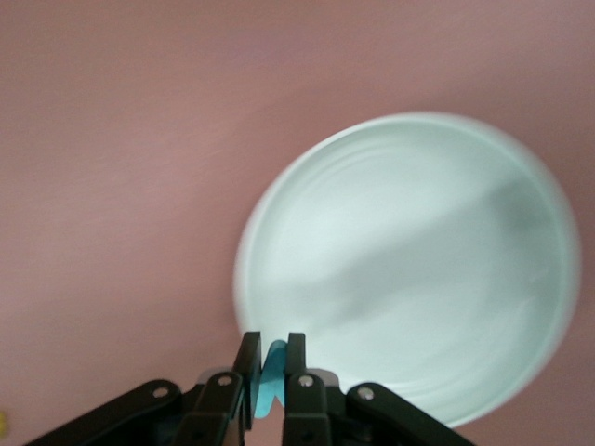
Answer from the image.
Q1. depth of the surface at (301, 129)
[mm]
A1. 222 mm or so.

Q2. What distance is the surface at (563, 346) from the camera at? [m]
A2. I'd say 0.24 m.

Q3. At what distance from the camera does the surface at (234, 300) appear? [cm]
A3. Approximately 24 cm.

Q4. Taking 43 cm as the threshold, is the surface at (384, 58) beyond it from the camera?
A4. no

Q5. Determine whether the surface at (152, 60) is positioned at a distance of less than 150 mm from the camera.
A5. no

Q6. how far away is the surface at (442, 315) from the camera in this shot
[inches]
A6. The depth is 9 in.

